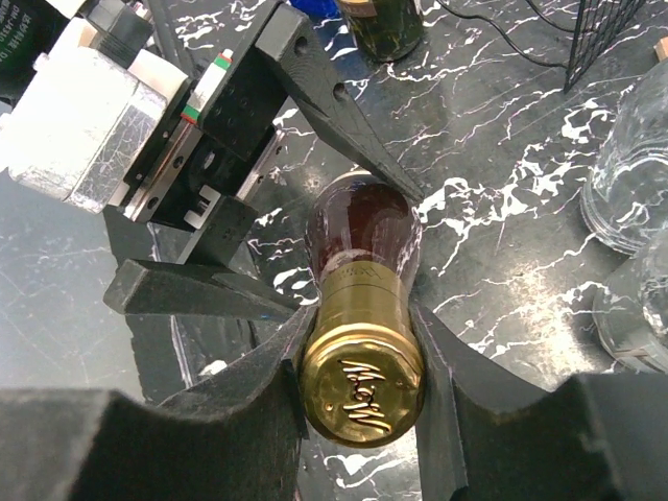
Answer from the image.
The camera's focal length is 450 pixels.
The distance from the camera to point (402,156) is 0.428 m.
Point (129,149) appears at a camera distance of 0.135 m.
Judging by eye, point (528,199) is 0.378 m from the camera.
Weighing point (431,307) against point (642,296) for camera distance, the nearer is point (642,296).
Comparing how far point (215,41) and point (612,267) are from the camera, the farther is point (215,41).
As the crow flies, point (528,199) to point (612,267) is 0.087 m.
